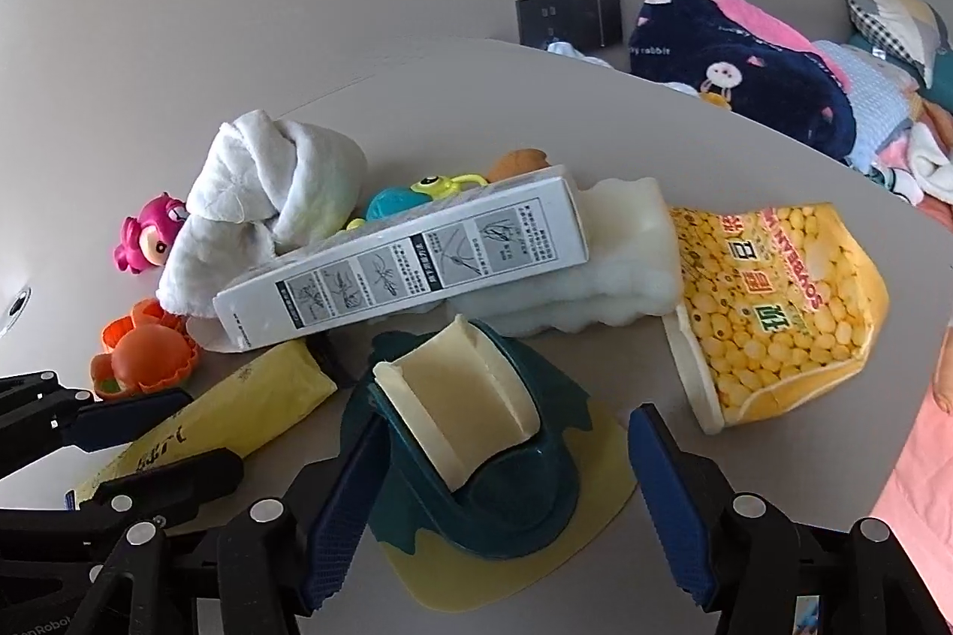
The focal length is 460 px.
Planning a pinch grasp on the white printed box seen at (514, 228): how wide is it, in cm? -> 3.0
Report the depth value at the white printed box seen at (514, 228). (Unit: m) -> 0.135
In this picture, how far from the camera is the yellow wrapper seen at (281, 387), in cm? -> 13.8
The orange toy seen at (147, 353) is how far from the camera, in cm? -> 14.7
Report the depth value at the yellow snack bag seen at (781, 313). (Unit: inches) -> 5.6
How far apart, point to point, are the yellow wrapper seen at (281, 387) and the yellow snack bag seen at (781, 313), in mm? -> 173
